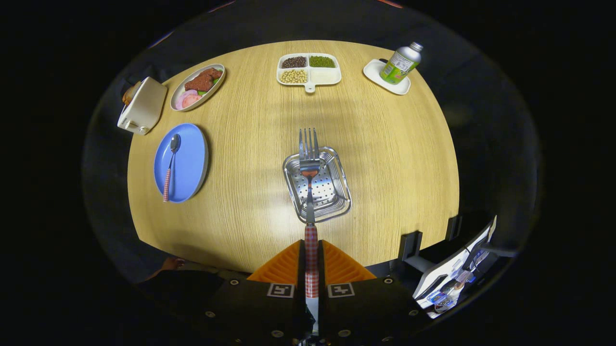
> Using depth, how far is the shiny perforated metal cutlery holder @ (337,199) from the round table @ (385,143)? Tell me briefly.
169 mm or so.
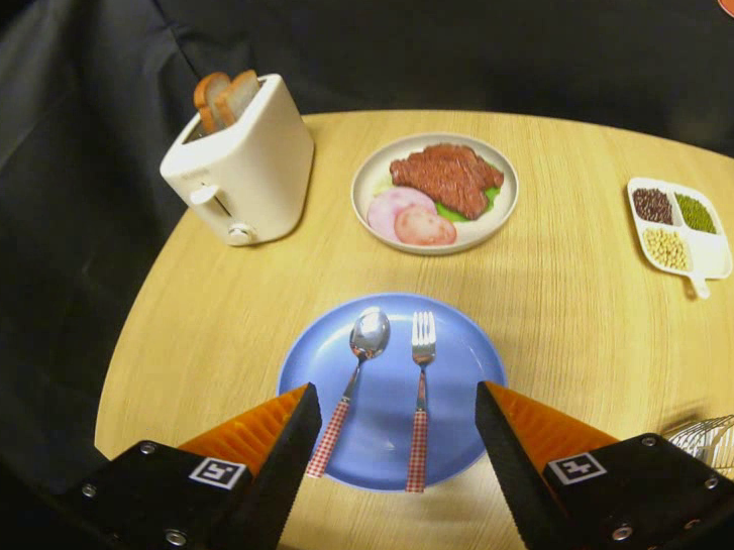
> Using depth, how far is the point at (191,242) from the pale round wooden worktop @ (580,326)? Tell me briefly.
532 mm or so.
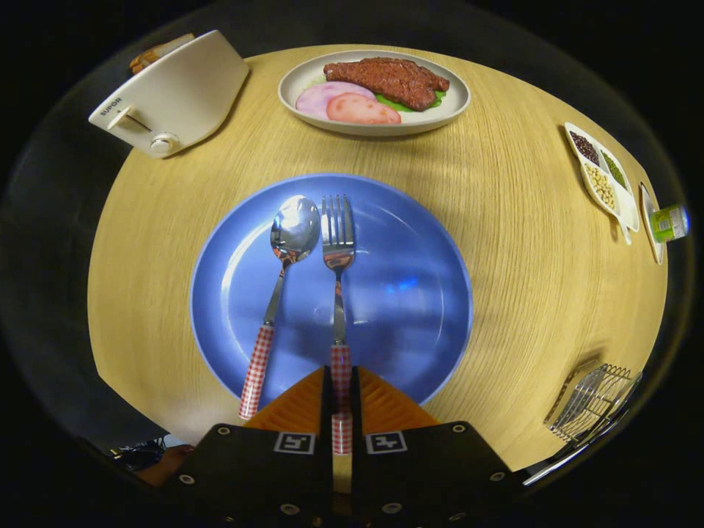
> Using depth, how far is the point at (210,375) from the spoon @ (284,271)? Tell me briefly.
154 mm or so.
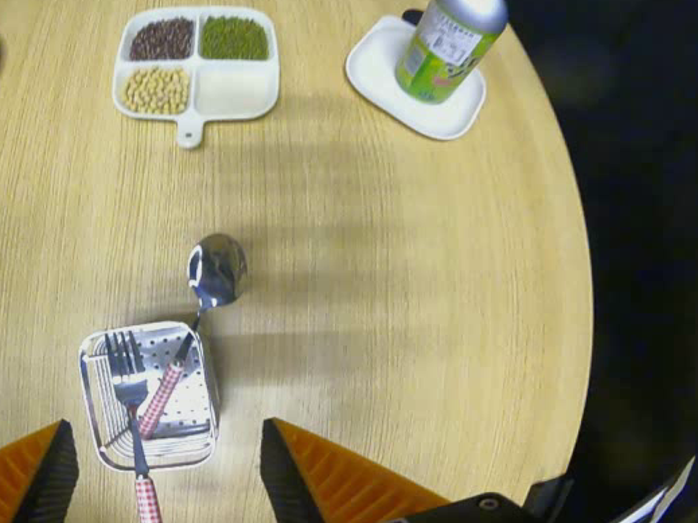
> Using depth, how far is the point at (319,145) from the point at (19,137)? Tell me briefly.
292 mm or so.
